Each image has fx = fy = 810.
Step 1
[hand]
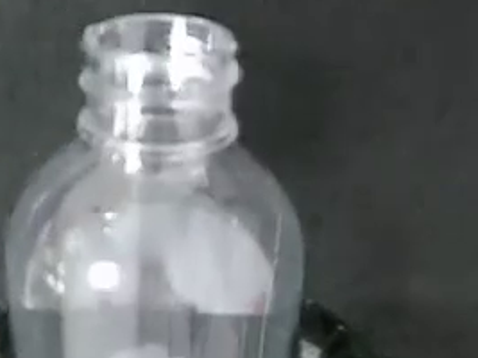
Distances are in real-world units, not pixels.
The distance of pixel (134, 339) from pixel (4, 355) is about 2 cm.
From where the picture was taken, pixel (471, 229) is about 14 cm away.
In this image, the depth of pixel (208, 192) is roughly 11 cm.
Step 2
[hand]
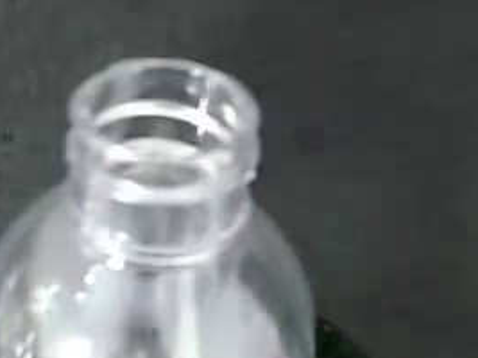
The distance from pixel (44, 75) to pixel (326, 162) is 5 cm.
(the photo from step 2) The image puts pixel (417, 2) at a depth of 12 cm.
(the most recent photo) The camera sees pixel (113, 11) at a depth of 13 cm.
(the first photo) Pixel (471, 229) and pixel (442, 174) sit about 1 cm from each other.
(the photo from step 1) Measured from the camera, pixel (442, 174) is 13 cm away.
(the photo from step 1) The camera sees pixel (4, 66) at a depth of 12 cm.
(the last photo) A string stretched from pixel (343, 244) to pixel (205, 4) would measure 5 cm.
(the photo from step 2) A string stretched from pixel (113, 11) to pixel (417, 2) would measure 4 cm.
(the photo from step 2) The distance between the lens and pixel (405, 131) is 13 cm.
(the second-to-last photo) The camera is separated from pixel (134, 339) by 11 cm.
